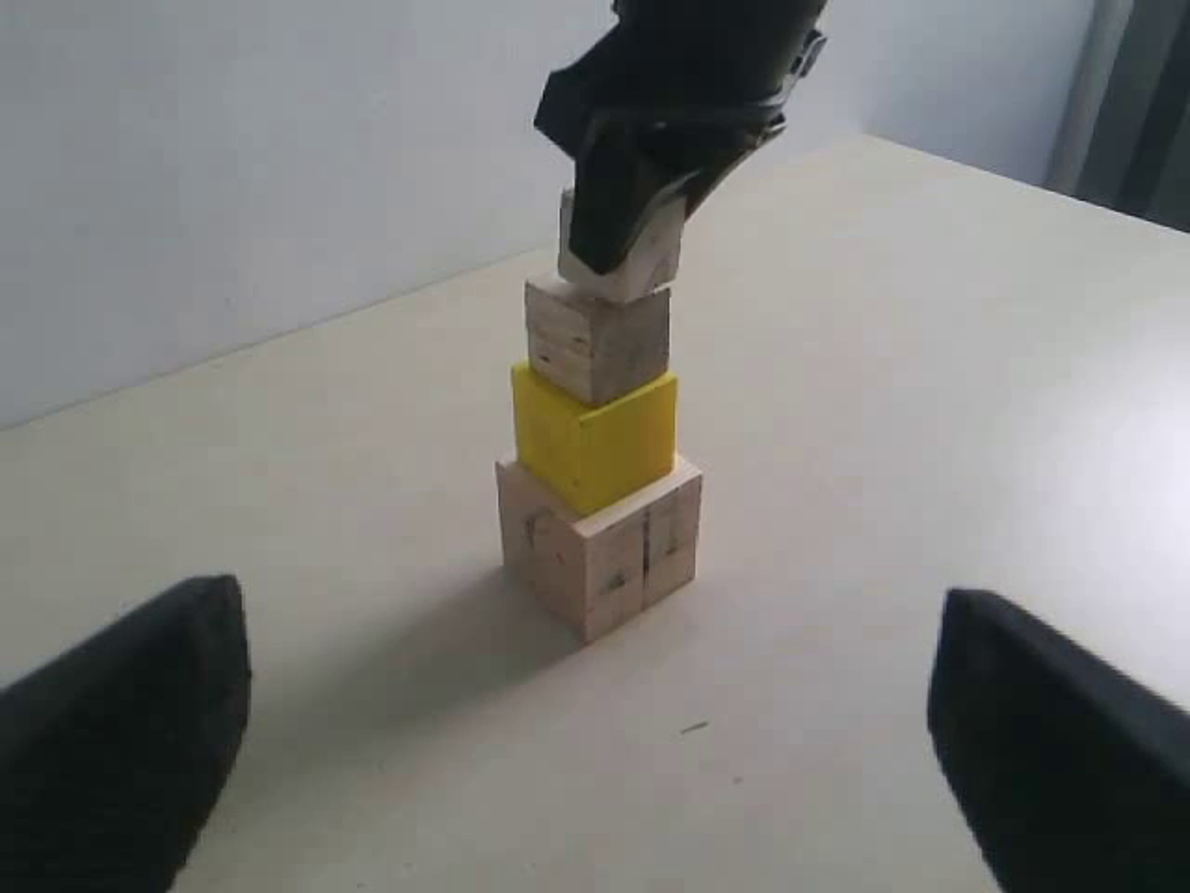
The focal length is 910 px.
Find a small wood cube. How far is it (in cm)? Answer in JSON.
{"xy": [597, 568], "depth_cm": 45.8}
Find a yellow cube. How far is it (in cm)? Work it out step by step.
Location: (597, 454)
Opposite edges: (517, 437), (673, 443)
Apparent size = sqrt((673 - 517)^2 + (443 - 437)^2) = 156 px
Real size: about 8.0 cm
Distance = focal length * real size / apparent size = 910 * 8.0 / 156 = 46.7 cm
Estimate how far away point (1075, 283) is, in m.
0.801
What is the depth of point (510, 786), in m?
0.419
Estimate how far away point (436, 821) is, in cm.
40.7
